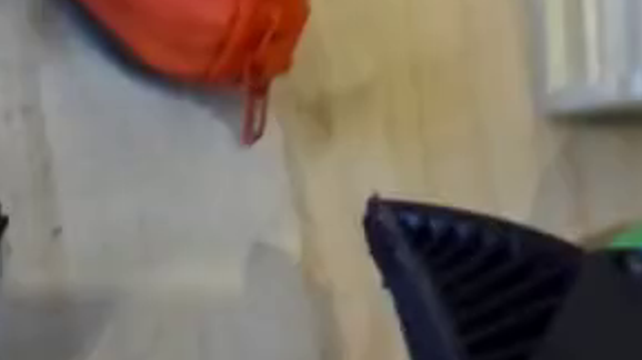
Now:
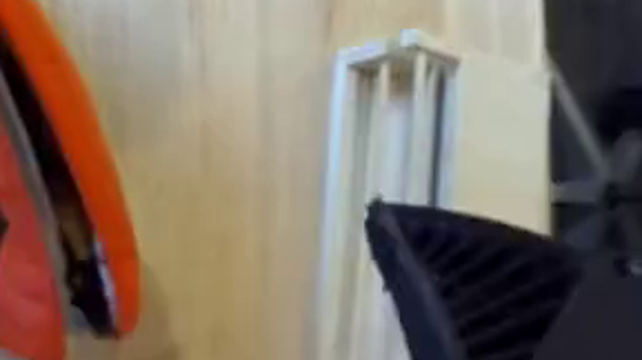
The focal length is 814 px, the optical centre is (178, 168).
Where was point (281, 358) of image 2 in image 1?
[493, 97]
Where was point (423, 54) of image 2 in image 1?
out of view
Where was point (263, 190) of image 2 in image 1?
out of view
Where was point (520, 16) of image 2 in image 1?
out of view
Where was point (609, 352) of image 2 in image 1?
on the gripper
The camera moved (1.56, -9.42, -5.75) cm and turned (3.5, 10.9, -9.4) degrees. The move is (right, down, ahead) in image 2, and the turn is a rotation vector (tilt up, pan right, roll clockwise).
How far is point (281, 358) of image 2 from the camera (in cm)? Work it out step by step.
Same point in image 1: (493, 97)
Lens distortion: small
Corrected for the turn = (493, 97) rotated by (-3.5, -10.9, 9.4) degrees = (328, 186)
Shift in y = 186 − 358 = -172 px
Pixels from centre = 186 − 168 = 18 px
Depth = (focal length × move down − pixels from centre × move ahead) / shift = (814 × (-9.42) − 18 × (-5.75)) / (-172) = (-7667.88 − (-103.5)) / (-172) = -7564.38 / (-172) = 44.0 cm
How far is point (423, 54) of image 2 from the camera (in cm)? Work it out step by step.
Same point in image 1: out of view, so can't triangulate
Depth ≈ 41.4 cm
